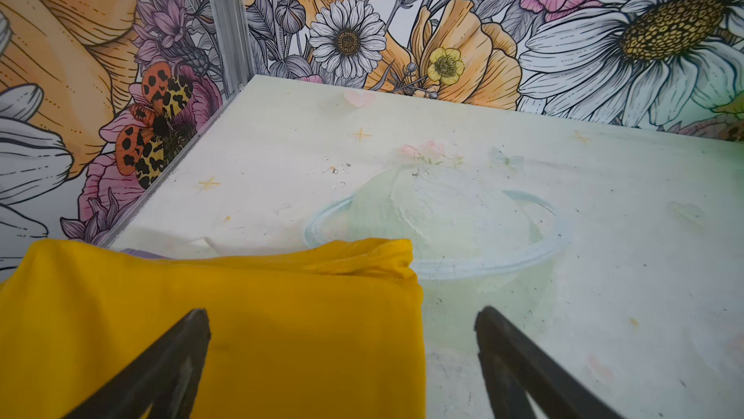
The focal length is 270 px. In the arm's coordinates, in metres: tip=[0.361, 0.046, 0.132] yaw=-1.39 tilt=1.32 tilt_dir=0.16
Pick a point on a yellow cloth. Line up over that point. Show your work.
Yellow cloth: at (316, 352)
Going straight down, the gripper lands at: (334, 382)
Error right in the image ≈ -0.009 m
Error up in the image ≈ 0.012 m
Image right, in the arm's axes = (cos(yaw), sin(yaw)) = (cos(-1.39), sin(-1.39)) = (0.180, -0.984)
Image up, in the arm's axes = (-sin(yaw), cos(yaw)) = (0.984, 0.180)
Move = error right · image right + error up · image up = -0.009 · (0.180, -0.984) + 0.012 · (0.984, 0.180) = (0.010, 0.011) m
Goal = tip + move = (0.361, 0.046) + (0.010, 0.011) = (0.371, 0.057) m
Distance to move = √(0.010² + 0.011²) = 0.015 m
Lined up already (within 0.02 m)? 0.015 < 0.02, so yes
